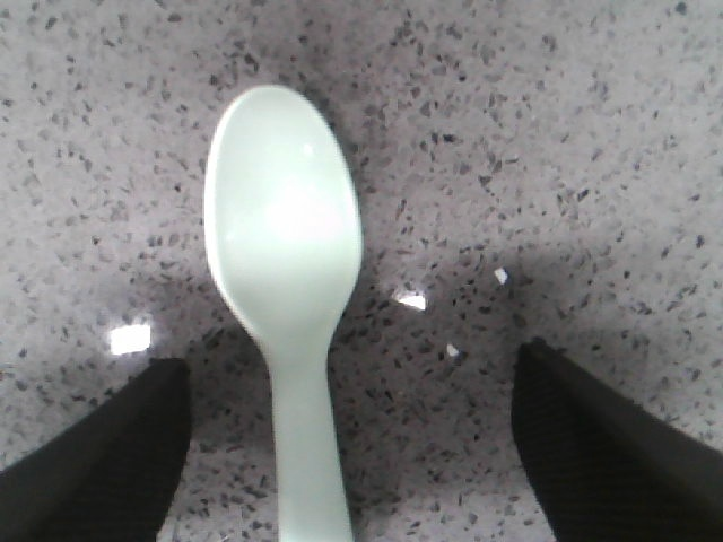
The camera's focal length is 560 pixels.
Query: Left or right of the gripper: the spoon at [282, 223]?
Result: Left
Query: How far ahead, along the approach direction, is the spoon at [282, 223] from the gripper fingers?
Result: 0.7 cm
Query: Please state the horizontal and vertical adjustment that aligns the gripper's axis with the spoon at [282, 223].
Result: Left 1.4 cm, up 3.5 cm
